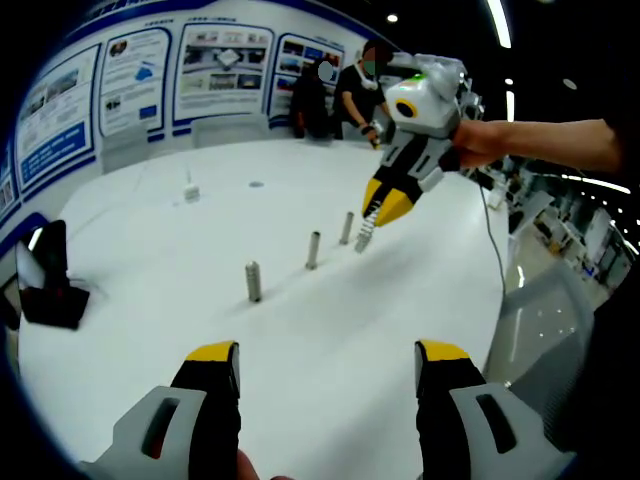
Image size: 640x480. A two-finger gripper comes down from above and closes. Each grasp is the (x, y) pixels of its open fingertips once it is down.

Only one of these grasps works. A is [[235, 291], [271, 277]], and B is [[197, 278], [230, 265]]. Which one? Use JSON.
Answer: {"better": "A", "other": "misses"}

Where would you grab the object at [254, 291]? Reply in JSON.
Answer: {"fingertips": [[241, 282], [267, 286]]}

